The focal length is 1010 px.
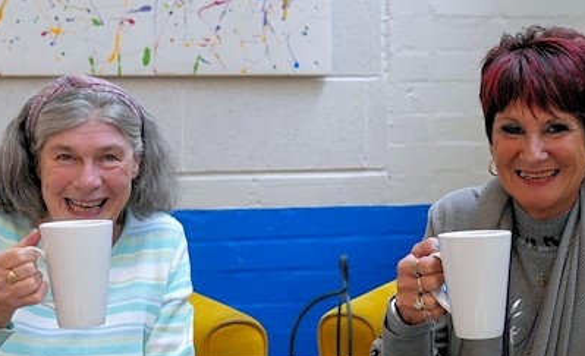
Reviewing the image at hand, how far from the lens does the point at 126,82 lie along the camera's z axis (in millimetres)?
2741

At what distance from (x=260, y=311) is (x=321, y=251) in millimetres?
242

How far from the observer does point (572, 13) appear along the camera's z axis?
3059mm

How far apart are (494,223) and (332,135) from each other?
1.11 m

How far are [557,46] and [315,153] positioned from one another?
118 cm

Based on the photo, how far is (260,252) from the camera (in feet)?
9.30

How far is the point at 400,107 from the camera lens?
294cm

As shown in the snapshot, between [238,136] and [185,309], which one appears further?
[238,136]

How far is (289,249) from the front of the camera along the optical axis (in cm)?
285

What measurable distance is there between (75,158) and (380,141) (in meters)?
1.32

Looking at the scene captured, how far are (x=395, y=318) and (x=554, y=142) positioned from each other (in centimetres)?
44

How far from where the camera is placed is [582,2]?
3061mm

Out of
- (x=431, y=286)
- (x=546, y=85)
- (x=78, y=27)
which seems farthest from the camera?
(x=78, y=27)

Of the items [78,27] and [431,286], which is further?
[78,27]

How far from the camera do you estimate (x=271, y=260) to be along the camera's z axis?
9.31 feet

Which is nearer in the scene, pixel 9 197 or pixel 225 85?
pixel 9 197

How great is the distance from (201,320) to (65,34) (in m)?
0.96

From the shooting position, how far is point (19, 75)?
2.66 metres

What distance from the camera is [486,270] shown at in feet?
4.02

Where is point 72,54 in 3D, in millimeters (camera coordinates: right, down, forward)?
(-579, -324, 2687)

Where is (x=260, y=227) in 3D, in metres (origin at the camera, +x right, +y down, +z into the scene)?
(-0.09, 0.14, 2.83)

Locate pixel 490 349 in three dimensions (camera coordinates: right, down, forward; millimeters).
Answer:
(335, 290, 1709)

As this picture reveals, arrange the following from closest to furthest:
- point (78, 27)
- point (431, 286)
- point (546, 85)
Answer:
1. point (431, 286)
2. point (546, 85)
3. point (78, 27)
